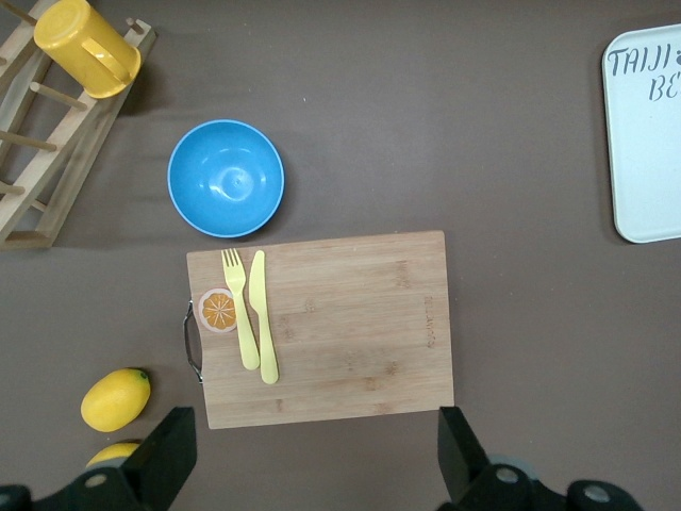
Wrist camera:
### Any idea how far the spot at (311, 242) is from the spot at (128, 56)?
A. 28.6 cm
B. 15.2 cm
A.

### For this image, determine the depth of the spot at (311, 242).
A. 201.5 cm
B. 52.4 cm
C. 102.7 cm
B.

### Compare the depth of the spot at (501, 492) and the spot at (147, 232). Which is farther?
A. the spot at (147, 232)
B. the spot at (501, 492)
A.

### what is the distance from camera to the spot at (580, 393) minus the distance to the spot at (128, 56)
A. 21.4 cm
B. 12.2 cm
B.

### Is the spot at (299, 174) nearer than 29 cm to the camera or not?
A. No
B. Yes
A.

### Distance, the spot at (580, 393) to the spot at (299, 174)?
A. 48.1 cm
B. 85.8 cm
A.

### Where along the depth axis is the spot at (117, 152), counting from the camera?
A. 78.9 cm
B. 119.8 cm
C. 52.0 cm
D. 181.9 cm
C.

